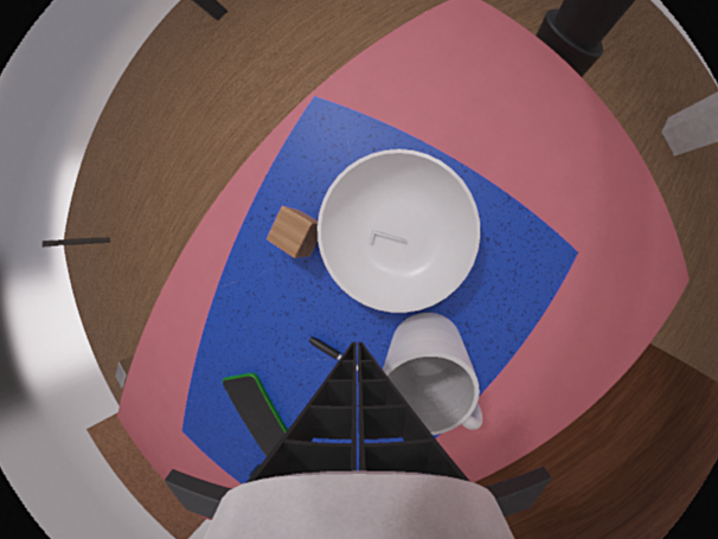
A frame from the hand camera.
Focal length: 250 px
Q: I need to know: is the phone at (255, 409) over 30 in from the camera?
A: No.
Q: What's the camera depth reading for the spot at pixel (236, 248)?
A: 10.8 in or so.
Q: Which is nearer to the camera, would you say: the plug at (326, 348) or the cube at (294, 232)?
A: Pretty sure it's the cube.
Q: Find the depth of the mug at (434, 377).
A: 8.9 in from the camera.
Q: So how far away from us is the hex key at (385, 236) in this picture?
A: Roughly 8.9 in from the viewpoint.
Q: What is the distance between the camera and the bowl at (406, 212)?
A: Roughly 8.8 in from the viewpoint.
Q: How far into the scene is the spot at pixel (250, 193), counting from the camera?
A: Roughly 10.4 in from the viewpoint.
